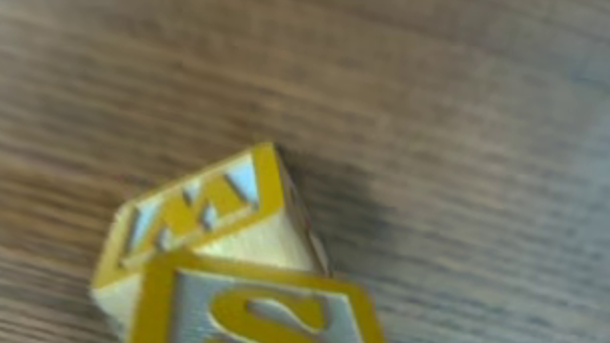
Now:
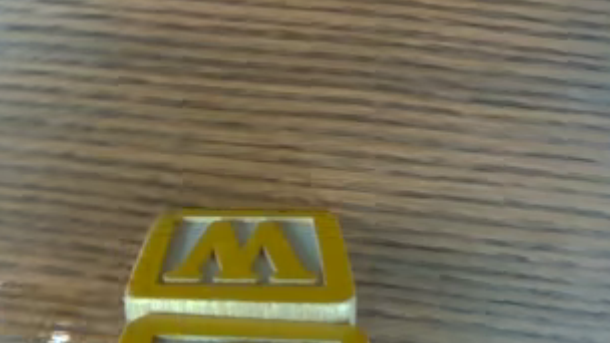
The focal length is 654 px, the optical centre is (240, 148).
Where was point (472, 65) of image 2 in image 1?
[569, 41]
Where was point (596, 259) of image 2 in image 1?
out of view
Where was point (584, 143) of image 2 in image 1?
out of view
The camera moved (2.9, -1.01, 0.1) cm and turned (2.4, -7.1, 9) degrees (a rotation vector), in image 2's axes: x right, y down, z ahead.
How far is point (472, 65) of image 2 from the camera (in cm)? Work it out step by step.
Same point in image 1: (569, 41)
Lens distortion: small
Without the rotation = (569, 41) rotated by (-2.4, 7.1, -9) degrees = (654, 2)
Shift in x = 654 − 472 = 182 px
Pixels from centre = 654 − 240 = 414 px
Depth = (focal length × move right − pixels from centre × move ahead) ÷ shift = (654 × 2.9 − 414 × 0.1) ÷ 182 = (1896.6 − 41.4) ÷ 182 = 1855.2 ÷ 182 = 10.2 cm
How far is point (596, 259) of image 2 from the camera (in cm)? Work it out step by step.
Same point in image 1: out of view, so can't triangulate
Depth by eye ≈ 11.0 cm
